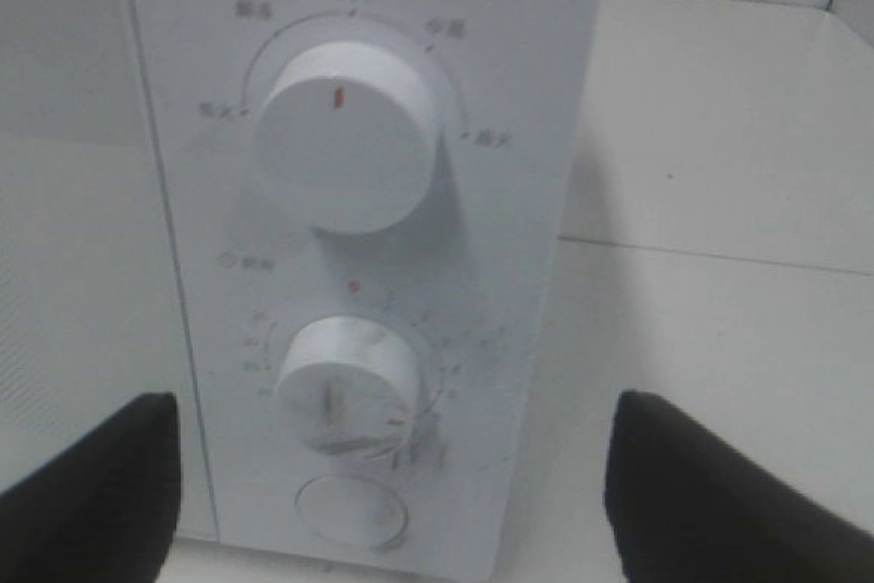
If you set aside whichever of the knob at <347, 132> and the small round button at <351, 511> is farther from the camera, is the knob what remains?
A: no
B: yes
B
Would a student be correct in claiming the camera is closer to the knob than to the small round button at <351, 511>?
A: no
B: yes
B
Tapping the microwave at <271, 115> on its left edge sends it which way, away from the centre or toward the centre of the image?
A: away from the centre
B: toward the centre
B
